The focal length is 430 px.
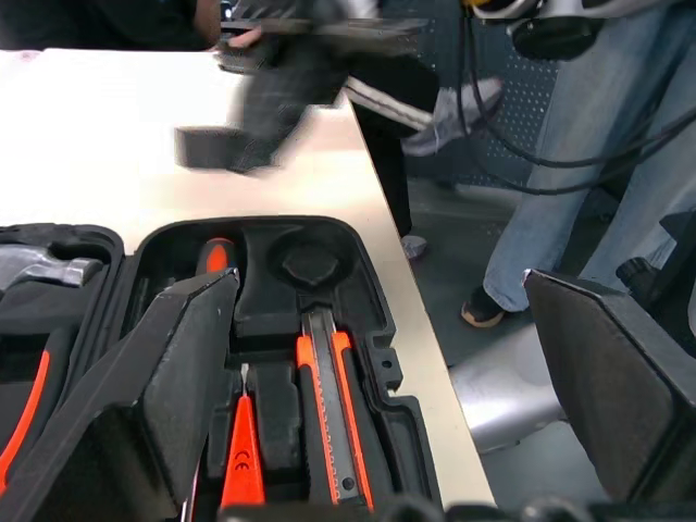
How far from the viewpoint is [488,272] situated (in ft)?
3.44

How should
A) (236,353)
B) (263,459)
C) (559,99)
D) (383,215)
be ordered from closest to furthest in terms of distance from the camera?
1. (263,459)
2. (236,353)
3. (383,215)
4. (559,99)

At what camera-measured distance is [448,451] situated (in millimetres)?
207

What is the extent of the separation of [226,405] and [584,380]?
6.36 inches

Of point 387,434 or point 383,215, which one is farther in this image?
point 383,215

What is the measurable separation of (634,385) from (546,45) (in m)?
0.31

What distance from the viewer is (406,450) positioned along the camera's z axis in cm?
18.8

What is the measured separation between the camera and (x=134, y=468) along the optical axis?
6.2 centimetres

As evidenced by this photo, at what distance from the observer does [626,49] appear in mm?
650

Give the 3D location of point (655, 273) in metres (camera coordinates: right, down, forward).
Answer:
(0.429, 0.017, 0.587)

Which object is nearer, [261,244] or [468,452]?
[468,452]

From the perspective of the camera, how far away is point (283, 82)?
0.18 m

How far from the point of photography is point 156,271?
0.854 feet

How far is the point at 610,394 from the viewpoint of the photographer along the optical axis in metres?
0.07

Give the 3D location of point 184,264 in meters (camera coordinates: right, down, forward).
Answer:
(-0.103, 0.002, 0.272)

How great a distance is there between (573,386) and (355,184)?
0.30 meters

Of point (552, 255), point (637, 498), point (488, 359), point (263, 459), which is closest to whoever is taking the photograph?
point (637, 498)

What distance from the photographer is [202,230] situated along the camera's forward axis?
0.28 m

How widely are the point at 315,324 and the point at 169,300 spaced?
0.546ft

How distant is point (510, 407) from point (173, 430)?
15.44 inches

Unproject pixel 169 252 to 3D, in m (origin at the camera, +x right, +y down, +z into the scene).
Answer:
(-0.113, -0.005, 0.272)

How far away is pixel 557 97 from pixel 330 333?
2.388 ft

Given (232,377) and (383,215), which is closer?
(232,377)
